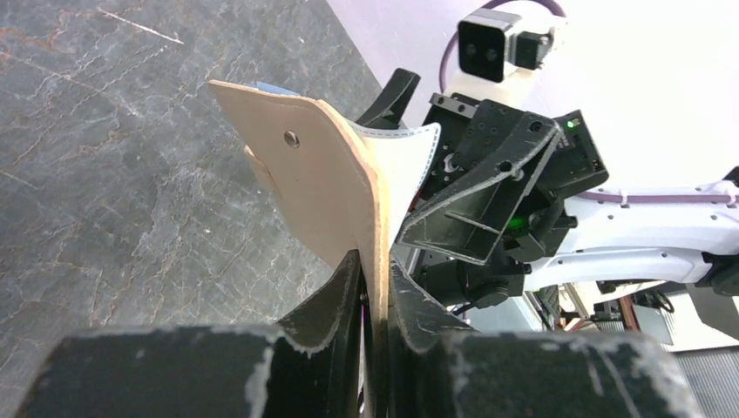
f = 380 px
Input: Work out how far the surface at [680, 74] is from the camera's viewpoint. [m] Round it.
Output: ~0.57 m
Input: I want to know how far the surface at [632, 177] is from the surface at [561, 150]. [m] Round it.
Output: ~0.49 m
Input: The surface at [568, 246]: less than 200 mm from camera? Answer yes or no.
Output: no
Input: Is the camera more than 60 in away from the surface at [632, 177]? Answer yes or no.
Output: no
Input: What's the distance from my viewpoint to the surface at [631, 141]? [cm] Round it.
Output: ~64 cm
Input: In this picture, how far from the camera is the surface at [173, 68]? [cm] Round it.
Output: ~34 cm
